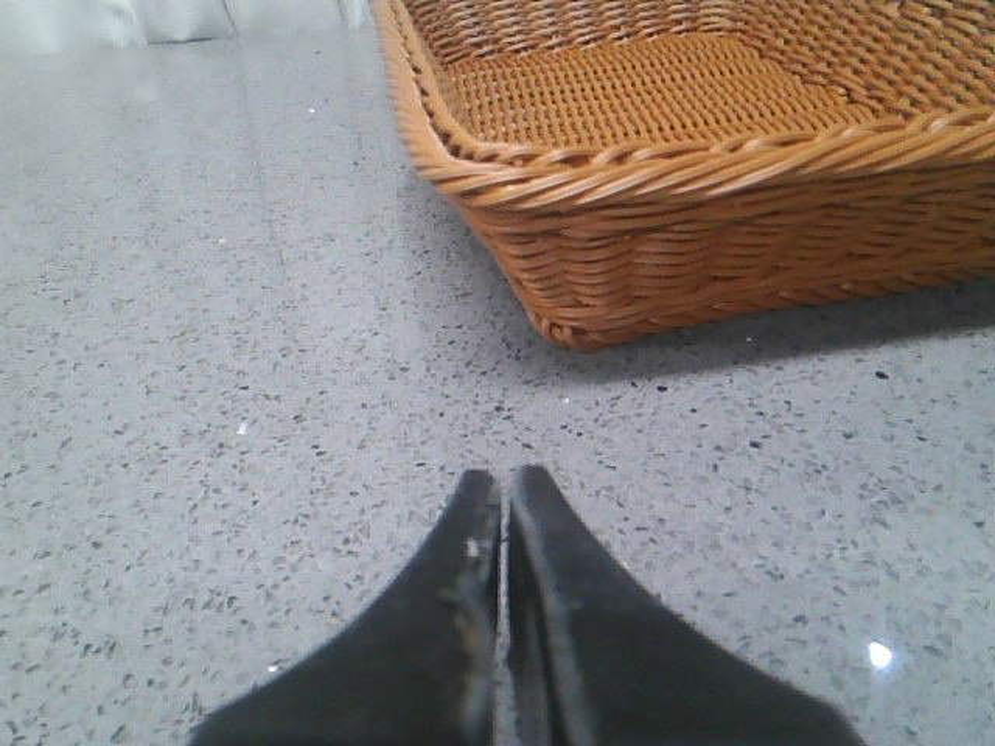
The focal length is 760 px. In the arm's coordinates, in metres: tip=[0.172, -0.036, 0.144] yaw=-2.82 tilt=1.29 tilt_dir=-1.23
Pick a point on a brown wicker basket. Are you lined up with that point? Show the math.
Brown wicker basket: at (683, 204)
Spot straight below the gripper: (500, 699)
Error right in the image ~ 0.042 m
Error up in the image ~ 0.083 m
Image right, in the arm's axes = (cos(yaw), sin(yaw)) = (cos(-2.82), sin(-2.82)) = (-0.949, -0.316)
Image up, in the arm's axes = (-sin(yaw), cos(yaw)) = (0.316, -0.949)
Move = error right * image right + error up * image up = 0.042 * (-0.949, -0.316) + 0.083 * (0.316, -0.949) = (-0.014, -0.092) m
Goal = tip + move = (0.172, -0.036) + (-0.014, -0.092) = (0.158, -0.128) m
Length of the move = sqrt((-0.014)**2 + (-0.092)**2) = 0.093 m
Lined up (within 0.02 m)? 0.093 >= 0.02, so no
